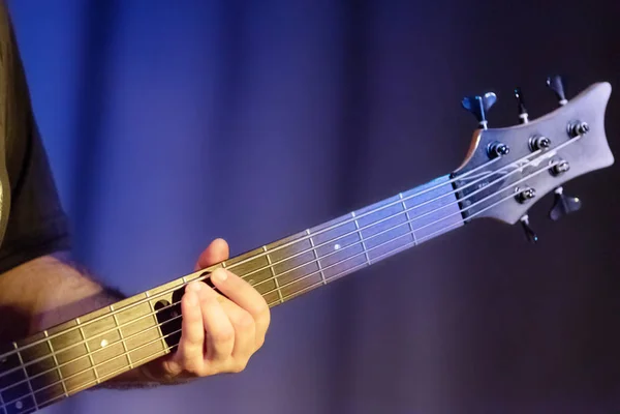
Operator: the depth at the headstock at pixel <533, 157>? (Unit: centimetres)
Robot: Approx. 85.3 cm.
